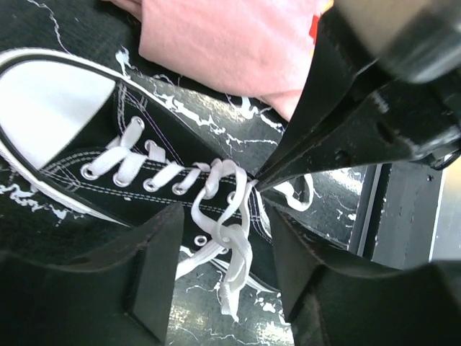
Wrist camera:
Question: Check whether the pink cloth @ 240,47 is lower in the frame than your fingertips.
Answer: No.

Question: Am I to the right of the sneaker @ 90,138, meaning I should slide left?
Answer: yes

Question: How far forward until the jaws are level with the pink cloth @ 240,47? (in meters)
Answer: Close to 0.15 m.

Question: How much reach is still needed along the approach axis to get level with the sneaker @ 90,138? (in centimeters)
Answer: Still 3 cm.

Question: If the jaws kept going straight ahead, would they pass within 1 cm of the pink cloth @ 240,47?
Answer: no

